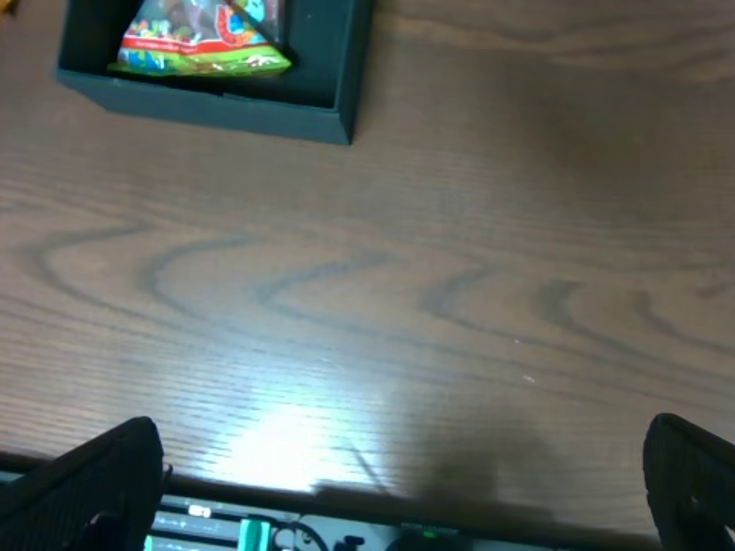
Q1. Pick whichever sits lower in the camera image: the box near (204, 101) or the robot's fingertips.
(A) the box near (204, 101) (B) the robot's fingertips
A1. B

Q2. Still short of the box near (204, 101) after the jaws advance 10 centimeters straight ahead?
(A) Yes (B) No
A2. A

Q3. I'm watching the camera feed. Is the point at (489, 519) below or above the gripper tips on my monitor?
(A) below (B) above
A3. A

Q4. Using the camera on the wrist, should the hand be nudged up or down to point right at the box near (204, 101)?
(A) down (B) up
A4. B

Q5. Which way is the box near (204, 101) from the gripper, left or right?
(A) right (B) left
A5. B

